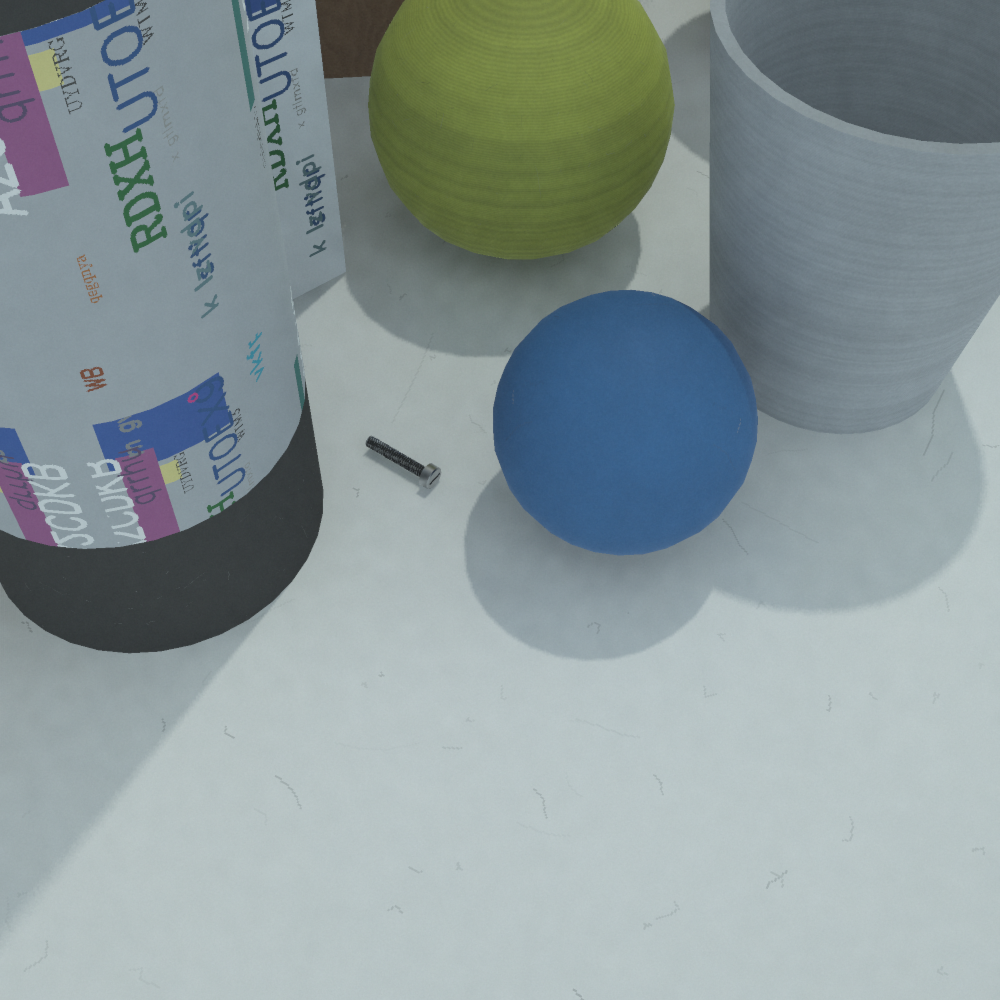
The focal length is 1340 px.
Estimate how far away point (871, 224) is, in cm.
26.0
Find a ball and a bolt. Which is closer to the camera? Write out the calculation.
Ball: pixel (625, 422), depth ~ 26.1 cm
Bolt: pixel (406, 462), depth ~ 31.4 cm
Depths: 26.1 < 31.4
Closer: ball
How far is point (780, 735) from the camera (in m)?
0.278
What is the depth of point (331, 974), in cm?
24.8
